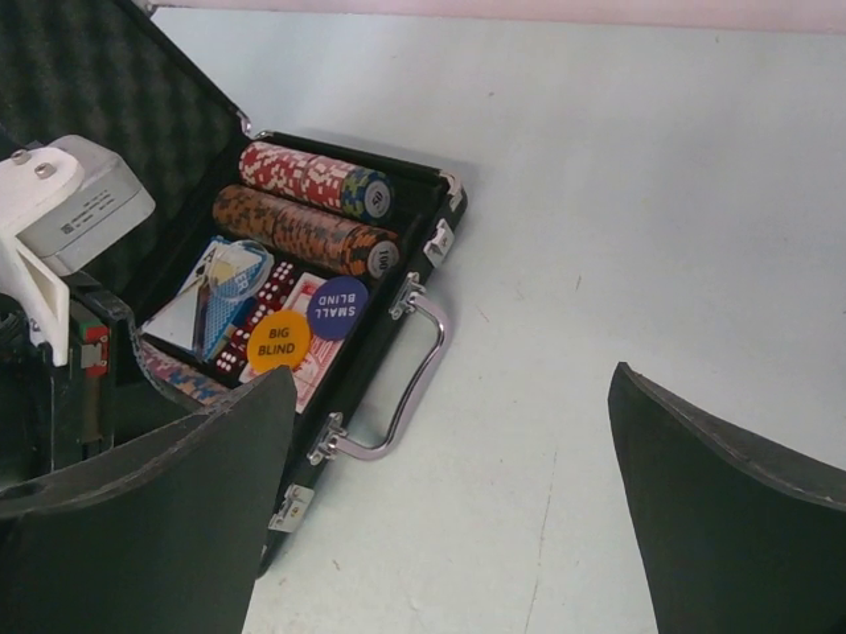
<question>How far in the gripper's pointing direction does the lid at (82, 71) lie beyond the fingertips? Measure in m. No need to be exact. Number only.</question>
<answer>0.30</answer>
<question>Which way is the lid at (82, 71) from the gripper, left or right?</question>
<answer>left</answer>
